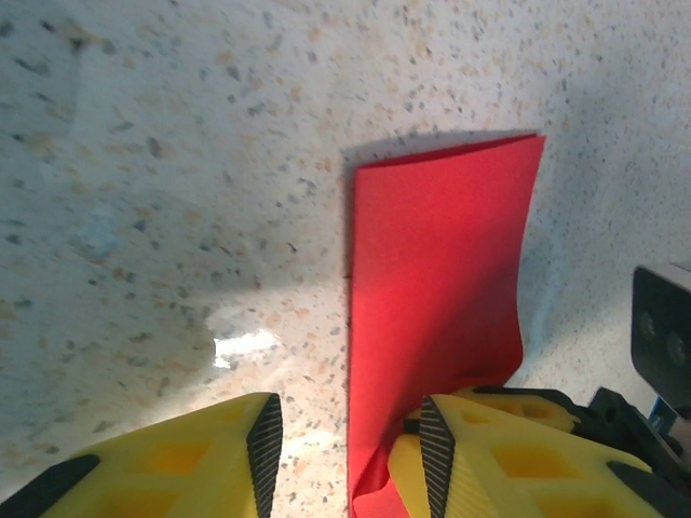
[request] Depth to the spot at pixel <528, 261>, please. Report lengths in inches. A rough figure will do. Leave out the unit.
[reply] 7
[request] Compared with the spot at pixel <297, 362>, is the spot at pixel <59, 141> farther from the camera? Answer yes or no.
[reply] no
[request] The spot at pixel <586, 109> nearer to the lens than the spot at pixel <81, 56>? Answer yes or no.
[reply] no
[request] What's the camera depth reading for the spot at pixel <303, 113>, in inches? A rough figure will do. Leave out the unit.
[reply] 4
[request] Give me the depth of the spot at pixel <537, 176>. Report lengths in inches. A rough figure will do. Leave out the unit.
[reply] 7
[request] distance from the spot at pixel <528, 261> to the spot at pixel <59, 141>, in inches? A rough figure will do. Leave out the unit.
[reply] 7
